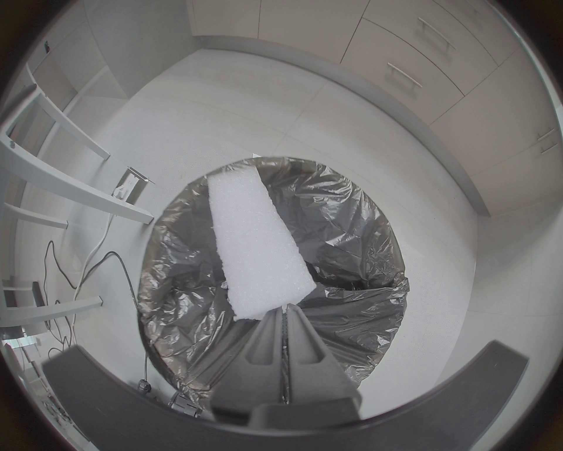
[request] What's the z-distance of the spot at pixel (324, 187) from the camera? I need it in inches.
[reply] ~5 in
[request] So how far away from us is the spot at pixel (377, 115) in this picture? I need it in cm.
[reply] ~51 cm
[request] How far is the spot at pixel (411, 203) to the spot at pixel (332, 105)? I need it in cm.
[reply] ~47 cm
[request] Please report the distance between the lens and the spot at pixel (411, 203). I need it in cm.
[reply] ~45 cm
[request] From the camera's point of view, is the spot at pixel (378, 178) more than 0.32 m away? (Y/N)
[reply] Y
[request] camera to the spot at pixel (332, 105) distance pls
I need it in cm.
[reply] ~47 cm
